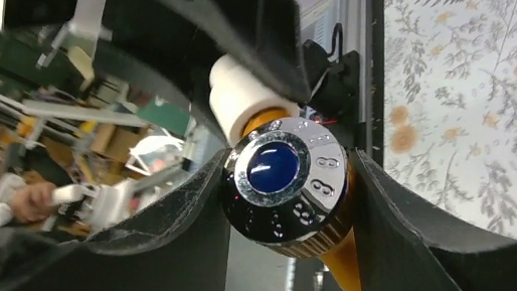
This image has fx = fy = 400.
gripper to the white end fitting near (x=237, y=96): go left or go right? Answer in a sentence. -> The lateral correction needed for the white end fitting near (x=237, y=96) is to the left.
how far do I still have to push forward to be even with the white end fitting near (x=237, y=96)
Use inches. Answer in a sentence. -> For the fingertips to be even with the white end fitting near (x=237, y=96), the arm must advance 1.7 in.
